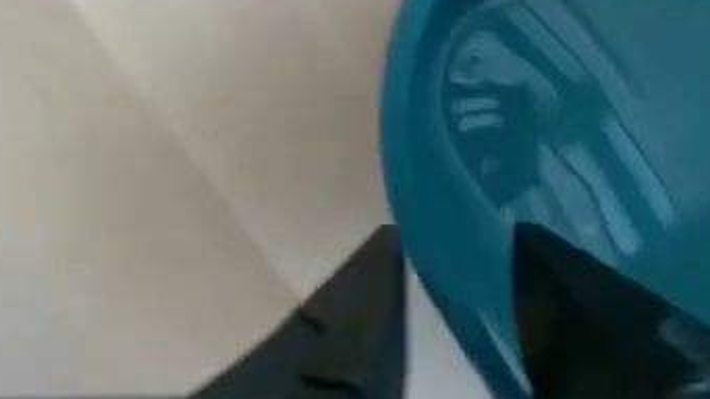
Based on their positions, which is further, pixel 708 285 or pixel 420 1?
pixel 708 285

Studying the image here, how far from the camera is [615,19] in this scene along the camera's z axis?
0.158 meters

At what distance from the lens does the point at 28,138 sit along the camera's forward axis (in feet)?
0.511

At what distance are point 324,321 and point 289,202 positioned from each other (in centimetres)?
9.2

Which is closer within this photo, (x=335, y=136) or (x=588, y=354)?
(x=588, y=354)

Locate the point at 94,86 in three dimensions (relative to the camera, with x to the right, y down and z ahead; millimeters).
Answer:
(-59, -26, 154)

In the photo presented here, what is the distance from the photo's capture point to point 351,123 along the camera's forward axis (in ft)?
0.527

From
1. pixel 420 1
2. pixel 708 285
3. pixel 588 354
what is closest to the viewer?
pixel 588 354

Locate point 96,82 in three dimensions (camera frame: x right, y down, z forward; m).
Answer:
(-0.058, -0.027, 0.154)

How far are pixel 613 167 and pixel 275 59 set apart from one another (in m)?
0.088

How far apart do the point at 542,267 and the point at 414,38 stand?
79mm

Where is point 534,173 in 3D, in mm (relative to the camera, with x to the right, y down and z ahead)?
(45, -7, 165)

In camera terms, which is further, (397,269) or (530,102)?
(530,102)

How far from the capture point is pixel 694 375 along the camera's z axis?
6.2cm

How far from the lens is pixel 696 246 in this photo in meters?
0.171

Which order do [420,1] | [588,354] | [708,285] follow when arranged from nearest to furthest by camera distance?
[588,354] < [420,1] < [708,285]

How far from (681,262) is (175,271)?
5.04 inches

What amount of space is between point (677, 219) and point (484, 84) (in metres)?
0.063

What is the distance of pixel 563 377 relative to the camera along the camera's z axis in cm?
8.4

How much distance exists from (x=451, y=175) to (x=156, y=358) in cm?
8.5

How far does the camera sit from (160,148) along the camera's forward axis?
15.9cm

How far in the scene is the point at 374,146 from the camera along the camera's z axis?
162mm

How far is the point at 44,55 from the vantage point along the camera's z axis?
15.2 centimetres
